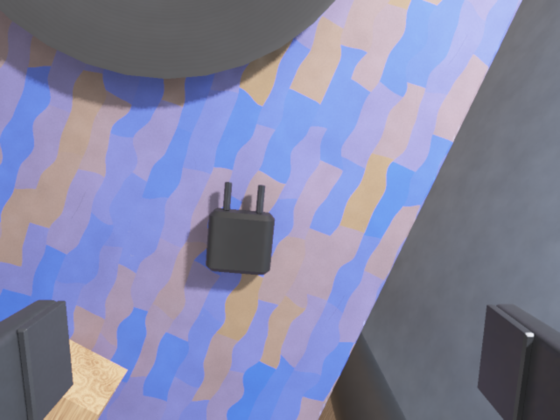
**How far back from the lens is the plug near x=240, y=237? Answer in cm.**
20.6 cm

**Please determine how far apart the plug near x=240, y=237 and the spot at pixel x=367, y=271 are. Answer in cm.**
8.4 cm

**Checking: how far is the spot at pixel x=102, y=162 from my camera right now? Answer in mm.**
215 mm

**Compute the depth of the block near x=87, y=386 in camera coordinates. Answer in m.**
0.208 m

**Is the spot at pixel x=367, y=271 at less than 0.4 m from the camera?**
yes

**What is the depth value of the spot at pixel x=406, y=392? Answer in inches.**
26.1 in

